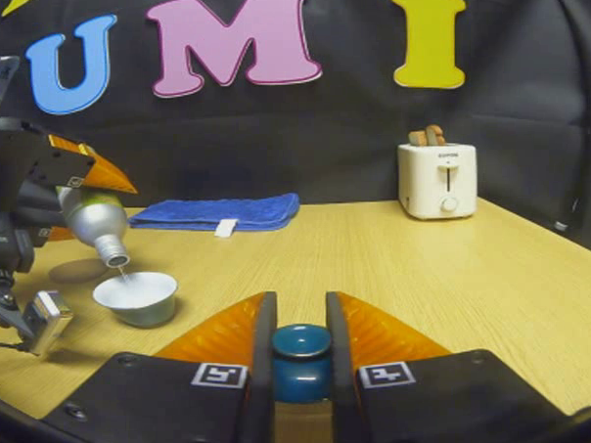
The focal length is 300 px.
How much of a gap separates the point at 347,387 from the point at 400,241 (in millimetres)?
370

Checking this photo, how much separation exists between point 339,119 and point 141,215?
0.472 m

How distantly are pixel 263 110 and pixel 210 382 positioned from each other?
0.581 m

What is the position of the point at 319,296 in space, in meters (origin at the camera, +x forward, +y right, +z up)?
(0.297, 0.024, -0.089)

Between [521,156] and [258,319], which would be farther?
[521,156]

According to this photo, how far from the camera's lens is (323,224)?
1.719ft

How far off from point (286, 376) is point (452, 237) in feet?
1.297

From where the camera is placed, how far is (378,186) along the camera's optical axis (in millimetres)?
639

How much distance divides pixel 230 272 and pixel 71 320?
221mm

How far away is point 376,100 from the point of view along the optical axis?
0.533m

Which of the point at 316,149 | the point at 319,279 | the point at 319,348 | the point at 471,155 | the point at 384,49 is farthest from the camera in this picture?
the point at 316,149

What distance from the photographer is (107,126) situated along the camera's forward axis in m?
0.579

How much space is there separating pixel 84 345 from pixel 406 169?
572 mm

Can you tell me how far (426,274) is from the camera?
311mm

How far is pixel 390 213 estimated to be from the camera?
0.553 m

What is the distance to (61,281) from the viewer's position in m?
0.304

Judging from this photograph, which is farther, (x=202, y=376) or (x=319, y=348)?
(x=319, y=348)

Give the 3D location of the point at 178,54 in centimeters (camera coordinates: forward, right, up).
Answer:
(48.4, -25.0, 39.0)

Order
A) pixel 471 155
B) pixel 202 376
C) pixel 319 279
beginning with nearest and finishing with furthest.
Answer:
pixel 202 376 → pixel 319 279 → pixel 471 155

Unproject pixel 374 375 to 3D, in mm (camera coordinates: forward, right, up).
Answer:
(70, 22, -50)

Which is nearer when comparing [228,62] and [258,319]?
[258,319]

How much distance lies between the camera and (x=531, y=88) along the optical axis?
42.3 cm

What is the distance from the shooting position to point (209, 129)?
0.586 meters
